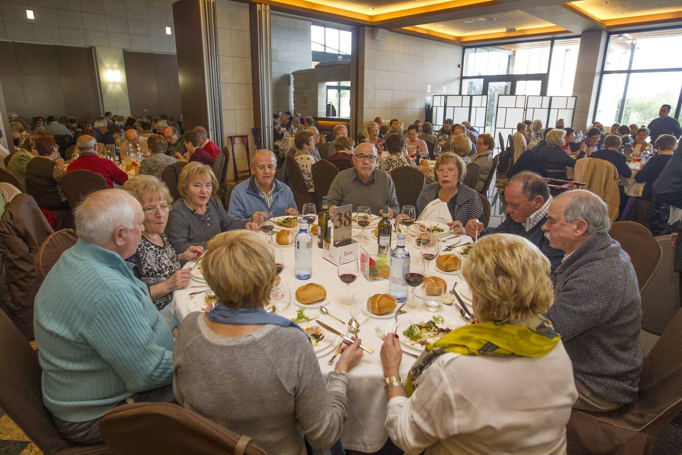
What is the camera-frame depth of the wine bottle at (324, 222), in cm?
247.1
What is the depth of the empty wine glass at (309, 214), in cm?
299.4
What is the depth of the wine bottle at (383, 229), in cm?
236.5
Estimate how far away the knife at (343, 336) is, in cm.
159.5
